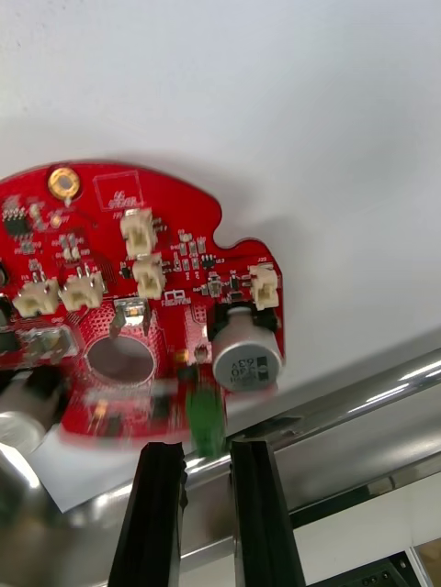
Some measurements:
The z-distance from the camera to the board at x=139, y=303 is 9.6 cm.
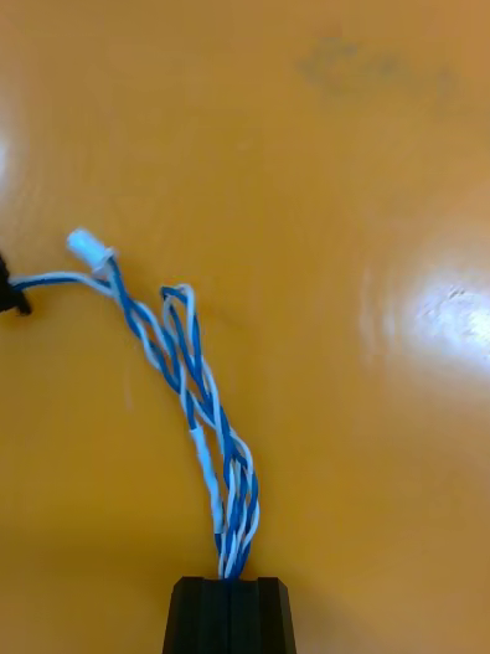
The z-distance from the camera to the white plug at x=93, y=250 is 9.9 cm.
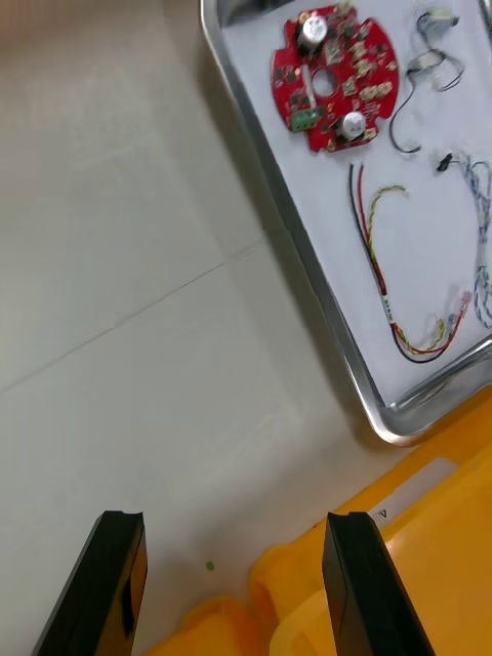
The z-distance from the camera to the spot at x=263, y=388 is 29.8 cm.
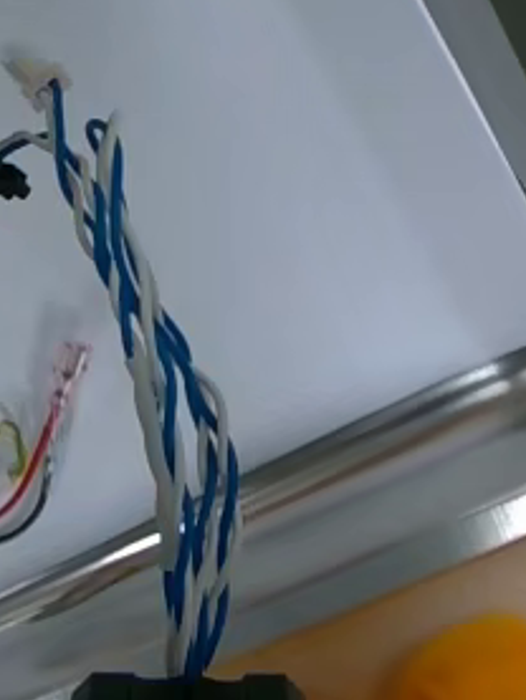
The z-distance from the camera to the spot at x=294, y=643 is 27.6 cm.
